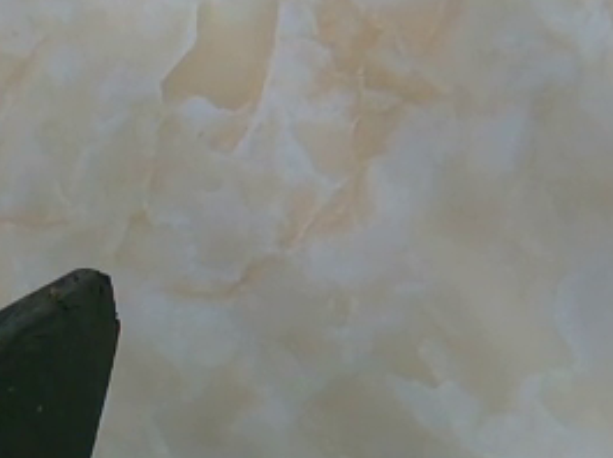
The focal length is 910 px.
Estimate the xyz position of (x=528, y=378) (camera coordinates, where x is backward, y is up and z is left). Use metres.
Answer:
(-0.241, -0.040, -0.060)

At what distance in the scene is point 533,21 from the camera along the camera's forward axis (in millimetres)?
238

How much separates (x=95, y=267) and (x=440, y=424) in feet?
0.363

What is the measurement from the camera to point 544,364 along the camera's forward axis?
240mm

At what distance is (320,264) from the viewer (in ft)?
0.838

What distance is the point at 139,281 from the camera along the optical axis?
0.270 metres

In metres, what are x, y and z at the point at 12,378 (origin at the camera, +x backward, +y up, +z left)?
(-0.113, -0.018, 0.036)

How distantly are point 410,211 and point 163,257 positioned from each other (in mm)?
74

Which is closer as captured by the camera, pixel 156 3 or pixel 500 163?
pixel 500 163

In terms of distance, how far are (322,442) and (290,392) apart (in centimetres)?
1.7

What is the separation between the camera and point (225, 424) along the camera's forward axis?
26.4 cm

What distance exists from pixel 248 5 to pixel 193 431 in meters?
0.124

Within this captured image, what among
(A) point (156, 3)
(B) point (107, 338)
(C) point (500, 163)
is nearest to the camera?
(B) point (107, 338)

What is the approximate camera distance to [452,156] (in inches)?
9.65

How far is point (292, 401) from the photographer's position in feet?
0.847

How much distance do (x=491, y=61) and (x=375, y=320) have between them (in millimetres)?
78

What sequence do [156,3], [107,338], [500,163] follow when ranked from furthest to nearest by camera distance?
1. [156,3]
2. [500,163]
3. [107,338]

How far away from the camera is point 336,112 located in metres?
0.253

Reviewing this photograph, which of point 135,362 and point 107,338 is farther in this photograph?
point 135,362

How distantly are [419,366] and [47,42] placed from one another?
14.7 cm

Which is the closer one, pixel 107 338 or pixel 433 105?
pixel 107 338

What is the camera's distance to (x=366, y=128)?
0.824 ft

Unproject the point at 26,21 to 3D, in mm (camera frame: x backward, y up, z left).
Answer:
(-279, 64, 85)
